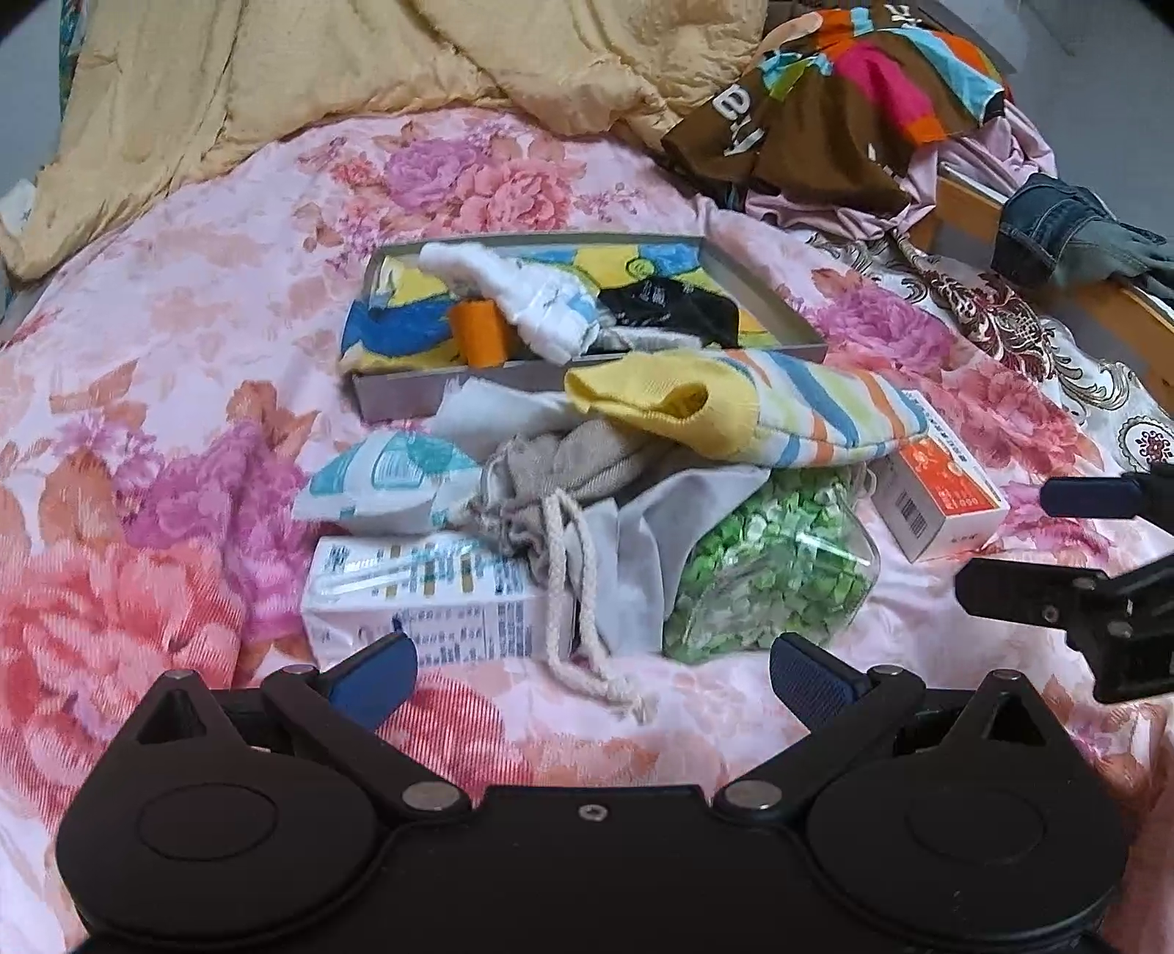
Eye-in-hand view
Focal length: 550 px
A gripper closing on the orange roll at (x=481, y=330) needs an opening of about 3.2cm.
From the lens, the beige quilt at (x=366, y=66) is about 48.3cm away.
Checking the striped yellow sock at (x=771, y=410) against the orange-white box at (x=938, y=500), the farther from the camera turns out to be the orange-white box.
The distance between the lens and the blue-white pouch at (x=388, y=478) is 21.2cm.
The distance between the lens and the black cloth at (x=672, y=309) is 35.0cm.
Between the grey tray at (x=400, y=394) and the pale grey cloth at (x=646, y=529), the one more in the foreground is the pale grey cloth.
